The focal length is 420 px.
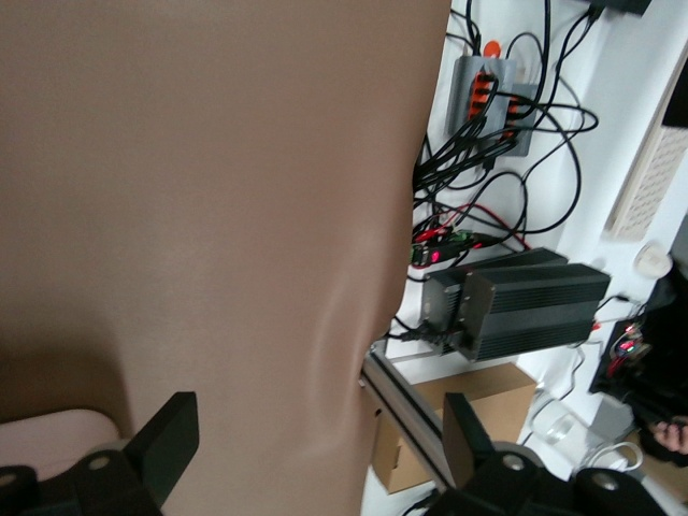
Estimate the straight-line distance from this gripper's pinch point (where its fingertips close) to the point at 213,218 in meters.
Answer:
0.320

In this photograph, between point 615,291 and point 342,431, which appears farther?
point 615,291

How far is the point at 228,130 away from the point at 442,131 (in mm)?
286

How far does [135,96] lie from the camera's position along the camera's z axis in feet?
1.187

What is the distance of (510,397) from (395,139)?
51.2cm

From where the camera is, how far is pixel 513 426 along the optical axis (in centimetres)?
78.3

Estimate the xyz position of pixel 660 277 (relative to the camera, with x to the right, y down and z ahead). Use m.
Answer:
(0.706, 0.034, 0.930)

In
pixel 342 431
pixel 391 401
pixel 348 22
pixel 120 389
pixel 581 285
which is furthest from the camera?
pixel 342 431

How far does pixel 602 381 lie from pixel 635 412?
10.7 cm

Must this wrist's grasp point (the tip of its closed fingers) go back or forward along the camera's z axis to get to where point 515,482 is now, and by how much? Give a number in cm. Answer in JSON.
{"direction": "back", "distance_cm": 6.8}

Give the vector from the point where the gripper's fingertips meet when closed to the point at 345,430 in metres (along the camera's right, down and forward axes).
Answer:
(0.008, 0.201, 0.488)

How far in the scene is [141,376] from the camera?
0.478 metres

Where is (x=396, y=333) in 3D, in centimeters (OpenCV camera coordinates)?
(7.6, 11.1, 65.0)

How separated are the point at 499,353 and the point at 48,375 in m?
0.551

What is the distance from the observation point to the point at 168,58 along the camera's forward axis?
36.1 centimetres

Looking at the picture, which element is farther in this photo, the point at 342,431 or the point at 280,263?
the point at 342,431

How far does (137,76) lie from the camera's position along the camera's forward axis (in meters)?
0.356

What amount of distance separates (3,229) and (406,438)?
47.1cm

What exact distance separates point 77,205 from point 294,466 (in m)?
0.477

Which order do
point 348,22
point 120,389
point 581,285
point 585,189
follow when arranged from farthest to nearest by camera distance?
point 585,189 → point 581,285 → point 120,389 → point 348,22

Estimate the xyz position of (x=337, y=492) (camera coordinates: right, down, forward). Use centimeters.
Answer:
(-1.8, 39.6, 71.2)

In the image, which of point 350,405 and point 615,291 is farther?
point 615,291

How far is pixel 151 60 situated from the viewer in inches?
14.01

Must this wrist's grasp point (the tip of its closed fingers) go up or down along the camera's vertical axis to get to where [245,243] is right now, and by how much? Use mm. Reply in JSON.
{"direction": "up", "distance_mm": 84}

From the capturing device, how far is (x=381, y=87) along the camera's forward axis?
0.475m

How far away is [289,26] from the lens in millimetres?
395

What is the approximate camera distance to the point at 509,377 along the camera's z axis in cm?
77.5
